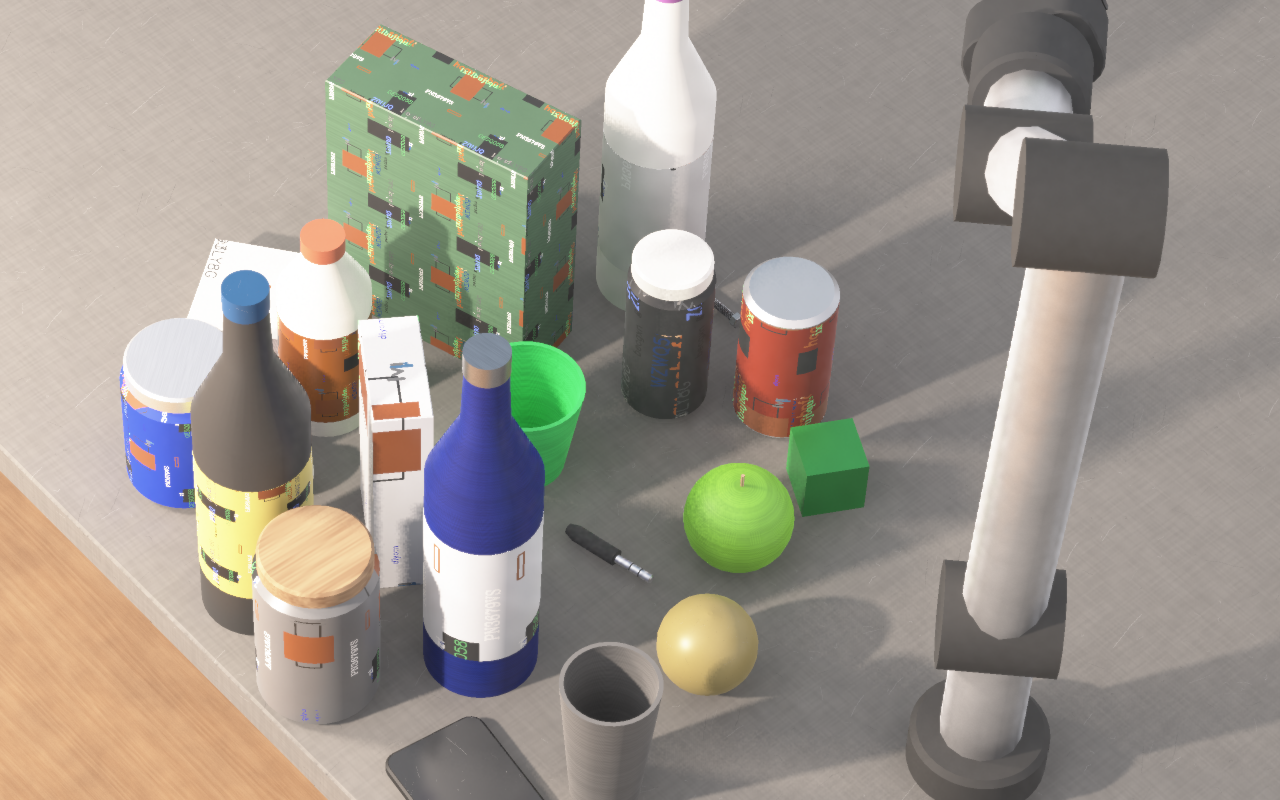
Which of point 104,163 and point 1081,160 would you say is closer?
point 1081,160

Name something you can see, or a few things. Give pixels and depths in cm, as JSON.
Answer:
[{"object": "box", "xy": [453, 194], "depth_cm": 274.9}, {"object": "cup", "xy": [608, 719], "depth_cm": 262.1}]

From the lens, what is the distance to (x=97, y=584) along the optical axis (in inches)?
143.50

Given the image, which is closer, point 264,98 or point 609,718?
point 609,718

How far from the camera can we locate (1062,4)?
8.227 feet

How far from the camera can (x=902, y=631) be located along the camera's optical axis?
2.73 m

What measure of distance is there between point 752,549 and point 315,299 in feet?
1.10

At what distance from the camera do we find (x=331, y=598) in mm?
2562

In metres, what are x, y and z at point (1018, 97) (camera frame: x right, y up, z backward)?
(0.226, 0.180, -2.439)

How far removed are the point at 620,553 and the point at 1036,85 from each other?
19.38 inches

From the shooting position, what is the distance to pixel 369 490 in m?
2.69

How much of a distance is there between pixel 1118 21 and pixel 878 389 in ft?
1.40

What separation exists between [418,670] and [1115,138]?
2.342 feet

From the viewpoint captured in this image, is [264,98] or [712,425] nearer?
[712,425]

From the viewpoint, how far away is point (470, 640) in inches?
103.72

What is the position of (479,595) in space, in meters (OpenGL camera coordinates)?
(-0.102, -0.124, -2.598)

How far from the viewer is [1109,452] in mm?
2842

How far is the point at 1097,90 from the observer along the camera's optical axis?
307.4 cm
